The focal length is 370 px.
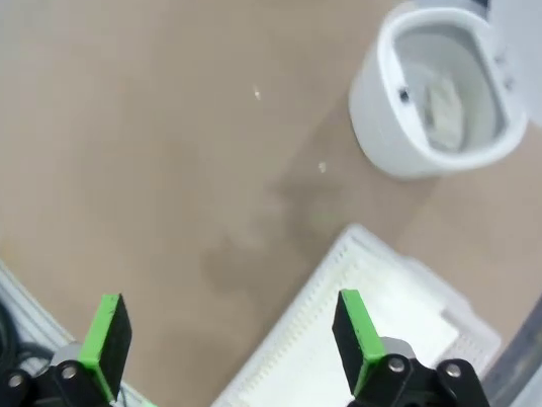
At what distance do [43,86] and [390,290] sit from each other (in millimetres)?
500

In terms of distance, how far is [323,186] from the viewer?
1.299ft

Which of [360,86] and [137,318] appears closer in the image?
[360,86]

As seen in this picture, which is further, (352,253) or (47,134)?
(47,134)

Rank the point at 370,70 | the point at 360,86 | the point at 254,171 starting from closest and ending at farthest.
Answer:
the point at 370,70, the point at 360,86, the point at 254,171

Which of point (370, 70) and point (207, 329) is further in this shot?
point (207, 329)

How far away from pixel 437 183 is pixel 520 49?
0.198 meters

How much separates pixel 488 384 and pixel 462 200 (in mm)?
1327

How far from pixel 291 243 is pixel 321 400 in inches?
7.61

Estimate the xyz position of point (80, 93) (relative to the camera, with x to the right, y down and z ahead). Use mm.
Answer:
(-237, -139, 403)

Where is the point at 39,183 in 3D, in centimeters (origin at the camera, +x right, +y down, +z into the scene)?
(-29.5, -2.7, 40.7)

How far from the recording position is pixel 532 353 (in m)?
1.222

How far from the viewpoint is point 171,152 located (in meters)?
0.401

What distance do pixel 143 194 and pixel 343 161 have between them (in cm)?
22.7

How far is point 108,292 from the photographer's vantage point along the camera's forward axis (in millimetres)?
405

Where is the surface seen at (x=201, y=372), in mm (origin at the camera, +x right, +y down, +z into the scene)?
(-82, 200, 401)

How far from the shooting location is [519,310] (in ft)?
1.272

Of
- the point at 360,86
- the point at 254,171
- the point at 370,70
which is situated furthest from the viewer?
the point at 254,171

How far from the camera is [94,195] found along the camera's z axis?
1.327 feet

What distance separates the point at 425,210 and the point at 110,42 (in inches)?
16.88

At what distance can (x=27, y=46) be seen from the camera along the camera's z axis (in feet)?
1.328

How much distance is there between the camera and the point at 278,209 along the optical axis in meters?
0.398

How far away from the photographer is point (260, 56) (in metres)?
0.395
